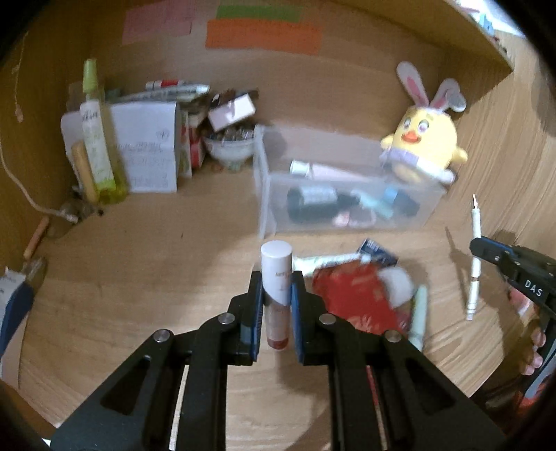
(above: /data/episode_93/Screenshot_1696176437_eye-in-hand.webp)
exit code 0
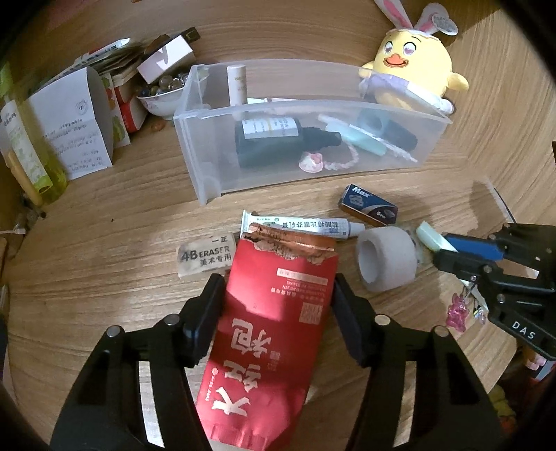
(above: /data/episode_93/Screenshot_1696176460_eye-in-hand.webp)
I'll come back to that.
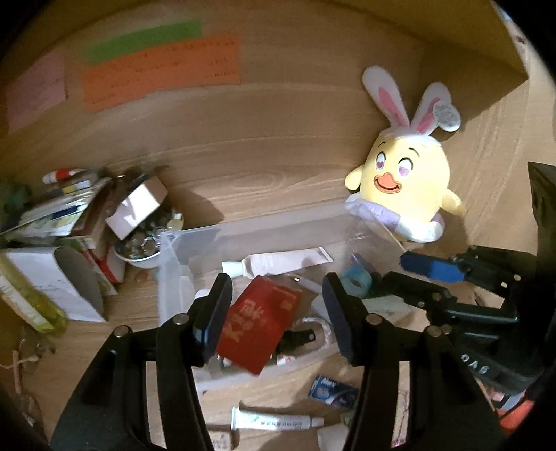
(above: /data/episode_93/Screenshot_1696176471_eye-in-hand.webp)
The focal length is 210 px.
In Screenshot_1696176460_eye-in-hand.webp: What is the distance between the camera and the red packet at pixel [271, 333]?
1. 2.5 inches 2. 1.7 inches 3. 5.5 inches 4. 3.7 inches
4
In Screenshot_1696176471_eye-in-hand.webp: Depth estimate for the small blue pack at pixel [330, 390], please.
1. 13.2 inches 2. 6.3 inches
2
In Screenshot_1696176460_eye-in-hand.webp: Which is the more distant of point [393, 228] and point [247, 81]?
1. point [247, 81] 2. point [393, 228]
1
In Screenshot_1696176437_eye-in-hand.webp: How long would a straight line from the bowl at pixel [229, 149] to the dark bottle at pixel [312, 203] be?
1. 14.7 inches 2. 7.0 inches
2
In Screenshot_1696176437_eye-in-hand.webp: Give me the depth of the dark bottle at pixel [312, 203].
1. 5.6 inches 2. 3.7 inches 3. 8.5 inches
3
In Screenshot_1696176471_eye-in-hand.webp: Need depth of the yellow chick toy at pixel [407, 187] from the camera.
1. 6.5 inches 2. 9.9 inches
2
